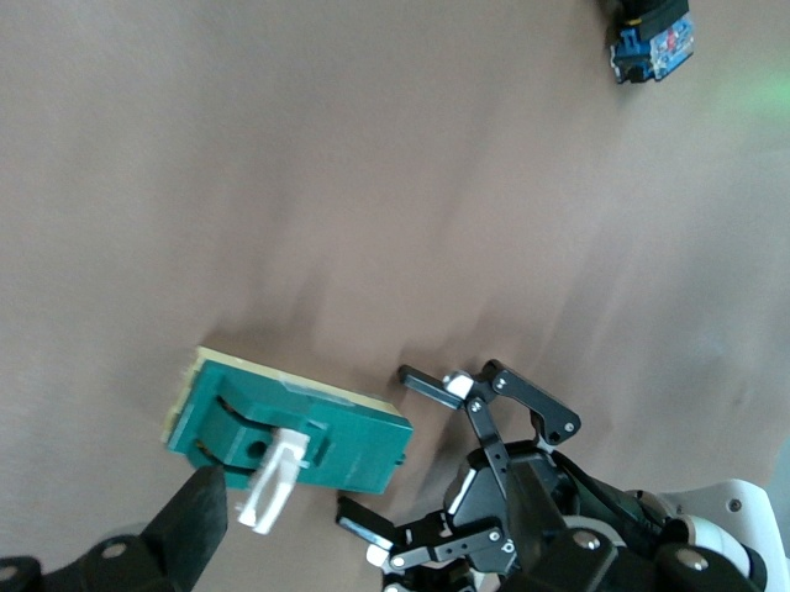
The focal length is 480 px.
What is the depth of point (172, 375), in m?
0.23
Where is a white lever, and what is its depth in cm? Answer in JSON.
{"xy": [273, 481], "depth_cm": 20.9}
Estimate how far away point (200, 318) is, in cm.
22.6
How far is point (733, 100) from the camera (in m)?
0.36
